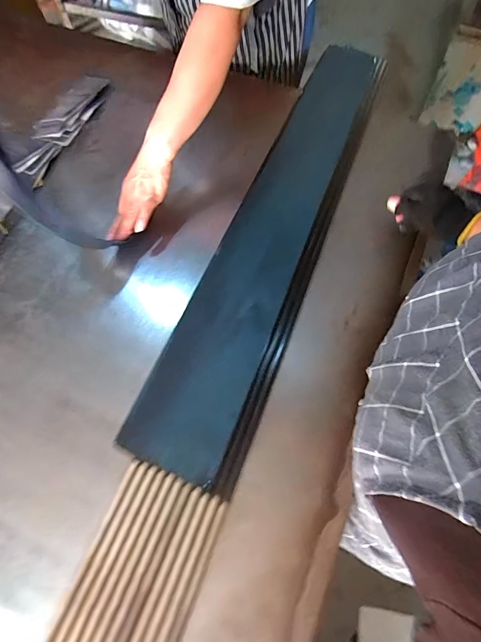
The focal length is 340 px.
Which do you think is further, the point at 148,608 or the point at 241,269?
the point at 241,269

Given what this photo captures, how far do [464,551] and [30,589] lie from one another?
20.44 inches

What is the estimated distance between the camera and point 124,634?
418 mm

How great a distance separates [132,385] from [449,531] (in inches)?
17.39

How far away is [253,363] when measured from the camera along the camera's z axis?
52.3 cm

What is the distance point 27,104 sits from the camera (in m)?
0.724

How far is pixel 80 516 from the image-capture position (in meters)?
0.462

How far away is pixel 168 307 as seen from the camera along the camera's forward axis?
56.2 centimetres

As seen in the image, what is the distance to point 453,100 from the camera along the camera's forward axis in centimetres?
135.7

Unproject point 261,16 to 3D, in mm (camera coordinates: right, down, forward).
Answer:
(42, -615, 698)

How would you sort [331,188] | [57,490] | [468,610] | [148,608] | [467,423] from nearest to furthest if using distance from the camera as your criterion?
[468,610] → [467,423] → [148,608] → [57,490] → [331,188]

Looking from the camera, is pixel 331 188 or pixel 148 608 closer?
pixel 148 608

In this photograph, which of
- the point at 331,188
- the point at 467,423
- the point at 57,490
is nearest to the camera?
the point at 467,423

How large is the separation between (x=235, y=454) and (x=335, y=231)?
15.79 inches

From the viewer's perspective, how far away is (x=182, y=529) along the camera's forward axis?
454 millimetres

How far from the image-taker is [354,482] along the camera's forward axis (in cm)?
46.7

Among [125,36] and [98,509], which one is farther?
[125,36]

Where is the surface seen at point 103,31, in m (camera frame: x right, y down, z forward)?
(-0.803, -1.694, 2.022)

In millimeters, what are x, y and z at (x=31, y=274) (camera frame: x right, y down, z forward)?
(-362, -80, 597)

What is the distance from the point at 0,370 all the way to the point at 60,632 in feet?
1.176

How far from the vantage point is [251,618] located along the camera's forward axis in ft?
1.418

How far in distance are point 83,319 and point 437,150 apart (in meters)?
0.771

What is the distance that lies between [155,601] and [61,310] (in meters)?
0.438
